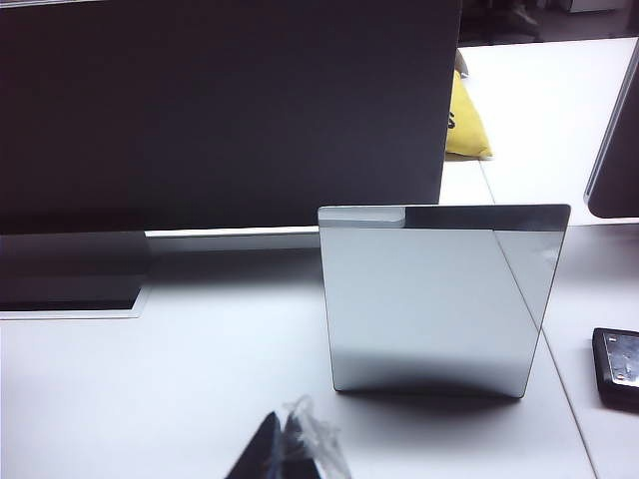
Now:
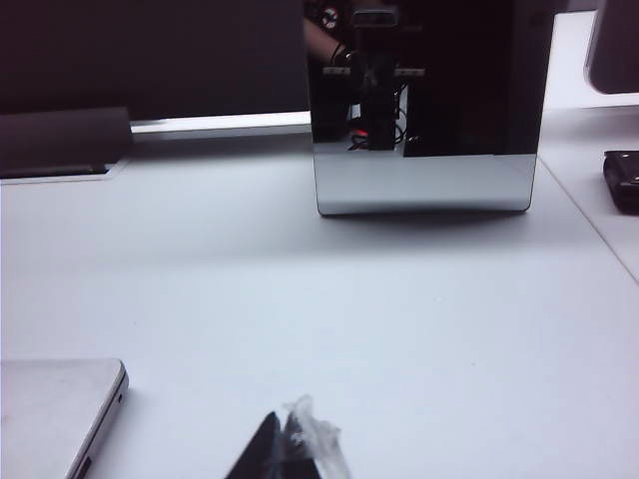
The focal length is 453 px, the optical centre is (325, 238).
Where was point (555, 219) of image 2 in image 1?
[545, 410]
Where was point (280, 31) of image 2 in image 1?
[290, 165]
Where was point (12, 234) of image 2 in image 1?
[55, 402]
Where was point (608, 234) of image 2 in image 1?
[589, 436]
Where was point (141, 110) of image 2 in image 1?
[155, 222]
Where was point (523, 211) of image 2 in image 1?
[519, 398]
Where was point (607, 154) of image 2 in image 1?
[596, 331]
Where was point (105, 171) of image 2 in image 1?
[130, 304]
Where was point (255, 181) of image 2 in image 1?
[271, 327]
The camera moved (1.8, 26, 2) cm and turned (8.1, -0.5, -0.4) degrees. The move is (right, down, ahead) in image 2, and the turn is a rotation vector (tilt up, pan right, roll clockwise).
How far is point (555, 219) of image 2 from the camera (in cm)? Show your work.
In image 1: (545, 410)
Lens distortion: small
With the camera's turn undone = (545, 410) rotated by (-8.1, 0.5, 0.4) degrees = (564, 491)
Shift in y = 491 - 219 = 272 px
Pixels from centre = 491 - 238 = 253 px
Depth = (focal length * move down - pixels from centre * move ahead) / shift = (453 * 26 - 253 * 2) / 272 = (11778 - 506) / 272 = 11272 / 272 = 41.4 cm
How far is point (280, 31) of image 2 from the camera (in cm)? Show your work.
In image 1: (290, 165)
Lens distortion: small
With the camera's turn undone = (290, 165) rotated by (-8.1, 0.5, 0.4) degrees = (295, 229)
Shift in y = 229 - 31 = 198 px
Pixels from centre = 229 - 238 = -9 px
Depth = (focal length * move down - pixels from centre * move ahead) / shift = (453 * 26 - (-9) * 2) / 198 = (11778 - (-18)) / 198 = 11796 / 198 = 59.6 cm
